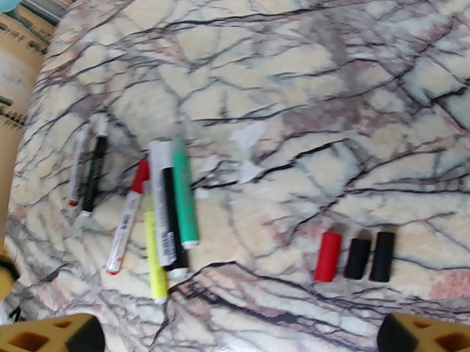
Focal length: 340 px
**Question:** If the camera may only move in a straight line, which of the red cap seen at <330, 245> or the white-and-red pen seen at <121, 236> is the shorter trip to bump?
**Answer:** the red cap

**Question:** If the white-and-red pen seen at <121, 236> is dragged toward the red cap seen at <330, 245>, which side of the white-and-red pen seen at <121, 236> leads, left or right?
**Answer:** right

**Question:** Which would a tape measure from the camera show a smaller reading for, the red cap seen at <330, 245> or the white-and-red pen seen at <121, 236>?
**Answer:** the red cap

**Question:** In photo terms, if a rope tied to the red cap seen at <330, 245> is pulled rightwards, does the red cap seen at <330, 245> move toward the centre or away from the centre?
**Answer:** away from the centre

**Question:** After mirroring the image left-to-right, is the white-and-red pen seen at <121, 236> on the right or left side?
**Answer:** right

